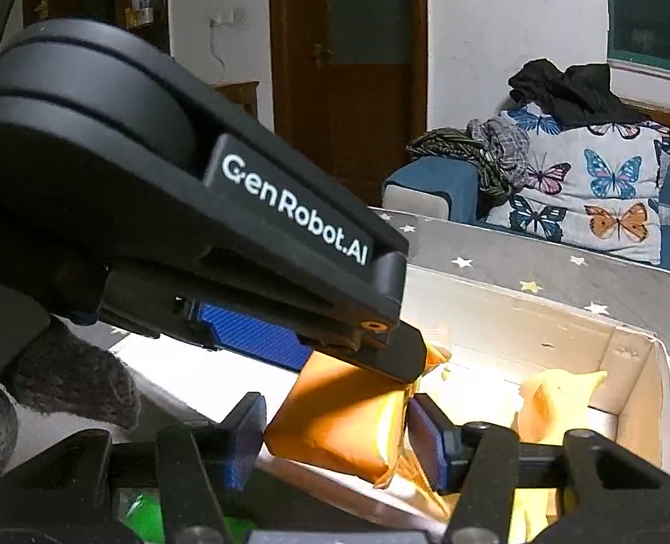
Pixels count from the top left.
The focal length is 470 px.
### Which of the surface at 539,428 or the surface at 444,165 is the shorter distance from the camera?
the surface at 539,428

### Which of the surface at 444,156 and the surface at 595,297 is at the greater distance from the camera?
the surface at 444,156

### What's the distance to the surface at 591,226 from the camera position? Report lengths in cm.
134 cm

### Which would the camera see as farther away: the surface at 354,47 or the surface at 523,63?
the surface at 354,47

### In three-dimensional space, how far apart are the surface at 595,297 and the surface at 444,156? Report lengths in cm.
115 cm

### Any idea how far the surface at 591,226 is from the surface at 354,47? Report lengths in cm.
155 cm

